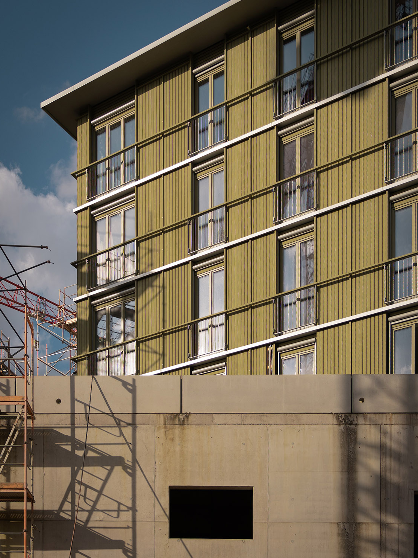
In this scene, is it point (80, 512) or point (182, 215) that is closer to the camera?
point (80, 512)

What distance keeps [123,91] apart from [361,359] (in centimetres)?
1361

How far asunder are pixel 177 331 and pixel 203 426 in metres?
7.98

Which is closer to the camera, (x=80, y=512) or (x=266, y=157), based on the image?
(x=80, y=512)

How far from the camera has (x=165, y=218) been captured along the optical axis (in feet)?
86.3

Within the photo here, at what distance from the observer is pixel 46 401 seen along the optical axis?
1765cm

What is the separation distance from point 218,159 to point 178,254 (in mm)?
3435

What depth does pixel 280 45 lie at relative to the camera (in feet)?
81.4

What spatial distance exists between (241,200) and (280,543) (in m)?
11.5

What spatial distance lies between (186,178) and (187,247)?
242 centimetres

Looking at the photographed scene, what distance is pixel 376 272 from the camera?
2174 centimetres

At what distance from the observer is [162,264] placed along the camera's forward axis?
85.8 ft

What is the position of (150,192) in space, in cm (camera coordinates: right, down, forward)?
(-207, -303, 2692)

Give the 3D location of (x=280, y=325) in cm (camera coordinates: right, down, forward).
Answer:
(218, 143, 2329)

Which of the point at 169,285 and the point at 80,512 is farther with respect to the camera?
the point at 169,285

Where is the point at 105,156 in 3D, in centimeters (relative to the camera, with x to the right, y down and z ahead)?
(-387, -456, 2854)

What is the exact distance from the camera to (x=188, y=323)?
81.9 feet

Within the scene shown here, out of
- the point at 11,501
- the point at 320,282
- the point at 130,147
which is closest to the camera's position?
the point at 11,501

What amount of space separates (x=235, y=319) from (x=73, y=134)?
1157 cm

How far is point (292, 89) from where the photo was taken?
79.9 ft

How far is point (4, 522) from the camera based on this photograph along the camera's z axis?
17.0 meters

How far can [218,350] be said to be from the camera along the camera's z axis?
24241 mm

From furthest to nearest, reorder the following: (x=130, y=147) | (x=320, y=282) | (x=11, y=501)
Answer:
1. (x=130, y=147)
2. (x=320, y=282)
3. (x=11, y=501)
